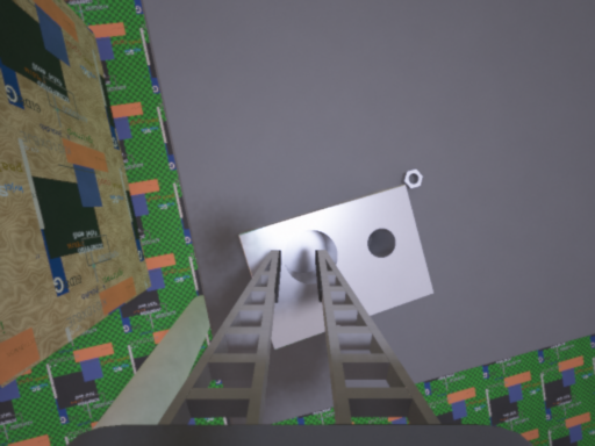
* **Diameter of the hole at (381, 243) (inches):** 0.8 inches
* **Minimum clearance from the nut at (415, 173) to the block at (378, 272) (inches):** 0.7 inches
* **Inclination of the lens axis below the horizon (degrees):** 82°
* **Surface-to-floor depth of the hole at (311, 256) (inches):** 1.2 inches
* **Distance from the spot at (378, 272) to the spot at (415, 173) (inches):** 3.4 inches
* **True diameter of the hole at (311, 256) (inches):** 1.3 inches
